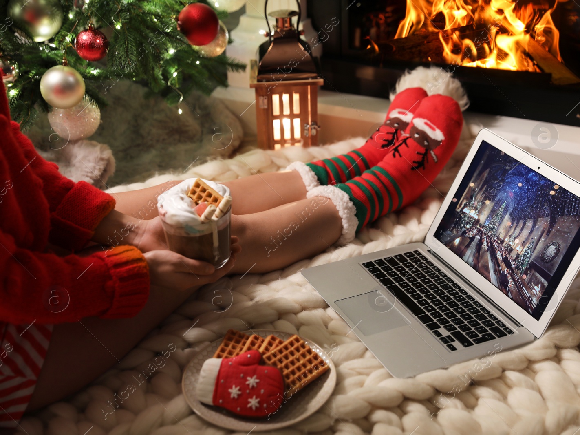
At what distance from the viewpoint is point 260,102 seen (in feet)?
4.44

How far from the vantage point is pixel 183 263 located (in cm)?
74

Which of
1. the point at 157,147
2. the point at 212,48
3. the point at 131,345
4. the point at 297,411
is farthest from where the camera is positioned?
the point at 157,147

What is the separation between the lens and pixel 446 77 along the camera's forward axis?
4.26 ft

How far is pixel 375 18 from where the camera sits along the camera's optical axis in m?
1.50

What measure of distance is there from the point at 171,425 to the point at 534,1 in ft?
3.95

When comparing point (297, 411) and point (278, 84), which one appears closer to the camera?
point (297, 411)

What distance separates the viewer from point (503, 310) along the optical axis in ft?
2.72

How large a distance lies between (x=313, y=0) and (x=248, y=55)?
25 centimetres

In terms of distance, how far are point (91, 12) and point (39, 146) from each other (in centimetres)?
46

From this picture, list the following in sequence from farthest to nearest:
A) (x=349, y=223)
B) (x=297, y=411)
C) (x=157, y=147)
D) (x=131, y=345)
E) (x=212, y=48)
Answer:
(x=157, y=147) → (x=212, y=48) → (x=349, y=223) → (x=131, y=345) → (x=297, y=411)

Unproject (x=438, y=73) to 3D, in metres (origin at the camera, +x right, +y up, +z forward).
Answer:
(0.36, 0.35, 1.33)

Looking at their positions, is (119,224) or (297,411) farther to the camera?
(119,224)

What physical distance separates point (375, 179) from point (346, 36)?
2.00 feet

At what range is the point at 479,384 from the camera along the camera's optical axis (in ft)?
2.45

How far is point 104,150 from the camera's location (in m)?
1.33

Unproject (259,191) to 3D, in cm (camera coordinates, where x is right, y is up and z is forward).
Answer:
(-6, 5, 107)

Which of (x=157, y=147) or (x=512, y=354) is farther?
(x=157, y=147)

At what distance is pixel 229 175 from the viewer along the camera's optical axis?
125 cm

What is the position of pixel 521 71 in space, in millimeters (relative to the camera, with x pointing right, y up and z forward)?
(570, 358, 1328)

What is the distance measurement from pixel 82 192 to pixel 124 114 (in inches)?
33.3

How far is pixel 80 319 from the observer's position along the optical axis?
74 cm

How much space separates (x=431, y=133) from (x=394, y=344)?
1.91ft
